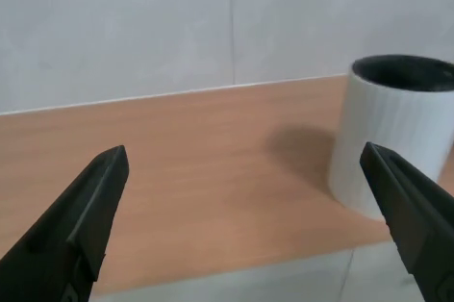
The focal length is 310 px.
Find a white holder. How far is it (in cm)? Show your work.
Location: (397, 137)
Endpoints: (341, 112), (447, 155)
Size in pixels = sqrt((447 - 341)**2 + (155 - 112)**2) = 114 px
Physical size ~ 14.5 cm
Depth = focal length * physical size / size in pixels = 310 * 14.5 / 114 = 39.4 cm
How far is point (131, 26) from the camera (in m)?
0.751
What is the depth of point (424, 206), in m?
0.090
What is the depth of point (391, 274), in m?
0.553
